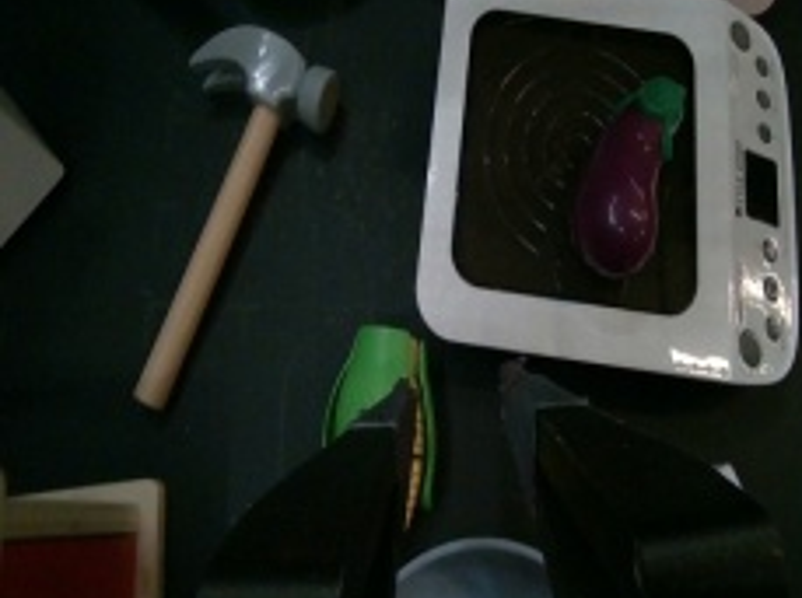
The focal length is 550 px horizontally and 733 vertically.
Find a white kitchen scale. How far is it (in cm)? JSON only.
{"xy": [534, 68], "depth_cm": 27.7}
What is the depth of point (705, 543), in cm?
7.2
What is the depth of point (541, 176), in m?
0.263
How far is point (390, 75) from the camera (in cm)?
31.1
